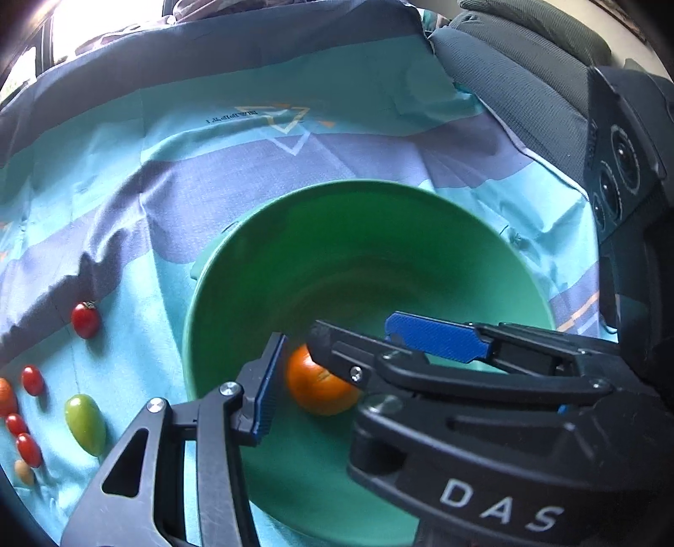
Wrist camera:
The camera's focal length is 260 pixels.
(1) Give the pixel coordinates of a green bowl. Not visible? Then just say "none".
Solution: (358, 253)
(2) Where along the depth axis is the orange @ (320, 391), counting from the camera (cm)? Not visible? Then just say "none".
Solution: 12.8 centimeters
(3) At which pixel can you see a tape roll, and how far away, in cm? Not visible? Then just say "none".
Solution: none
